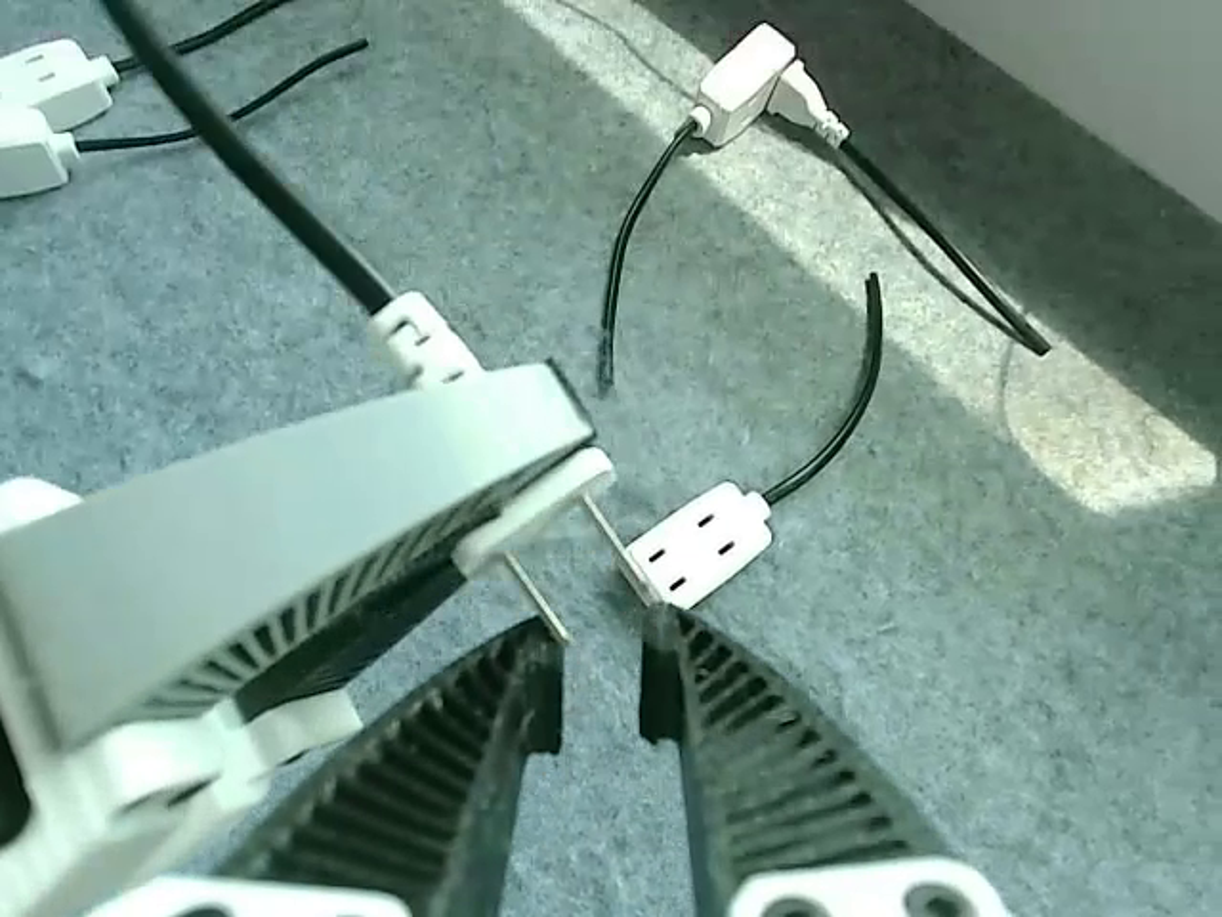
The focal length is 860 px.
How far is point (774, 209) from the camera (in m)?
0.378
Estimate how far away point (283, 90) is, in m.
0.376
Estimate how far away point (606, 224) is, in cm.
36.7
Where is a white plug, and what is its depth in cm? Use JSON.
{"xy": [41, 157], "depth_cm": 33.9}
